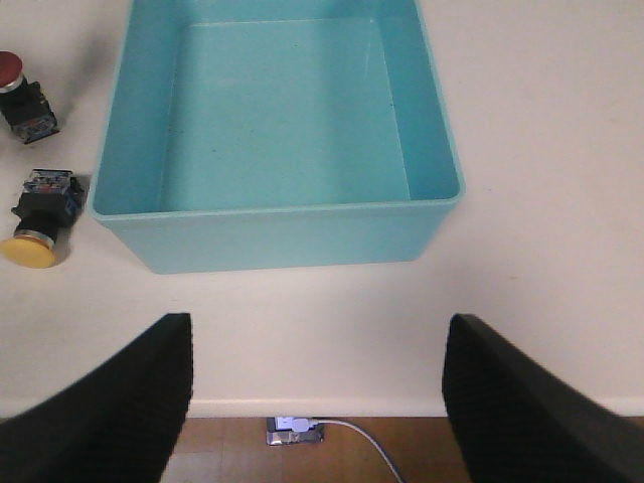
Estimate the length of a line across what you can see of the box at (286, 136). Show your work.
True span: about 23.5 cm
Edge pixels: (106, 136), (450, 136)
Span in the image = 450 - 106 = 344 px
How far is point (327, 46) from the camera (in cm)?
52.0
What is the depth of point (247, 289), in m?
0.40
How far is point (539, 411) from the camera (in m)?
0.07
